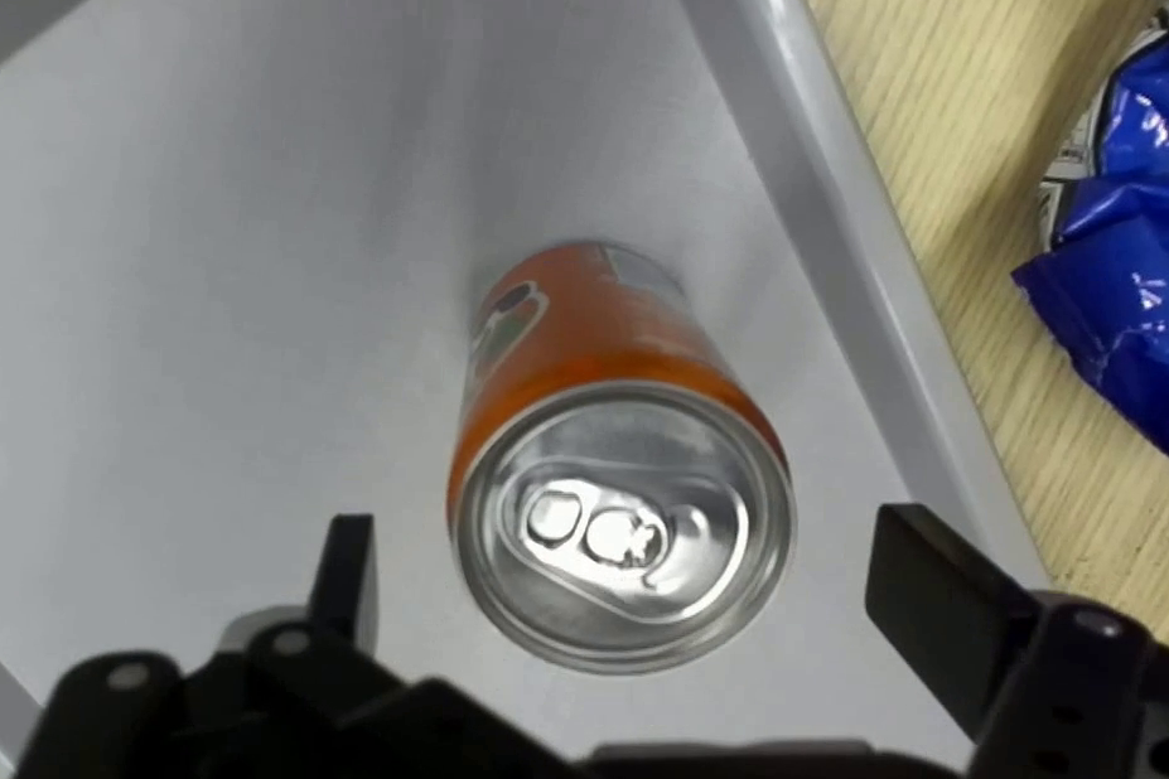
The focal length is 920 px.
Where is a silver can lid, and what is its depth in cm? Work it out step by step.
Location: (624, 523)
Endpoints: (470, 476), (777, 578)
Size in pixels = √((777 - 470)² + (578 - 476)²) = 324 px
Real size ≈ 5.2 cm
Distance from the camera = focal length · real size / size in pixels = 920 · 5.2 / 324 = 14.8 cm
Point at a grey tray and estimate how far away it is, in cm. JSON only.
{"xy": [64, 271], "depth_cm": 24.2}
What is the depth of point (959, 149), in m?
0.22
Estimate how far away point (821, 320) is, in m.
0.23
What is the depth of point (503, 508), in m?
0.15
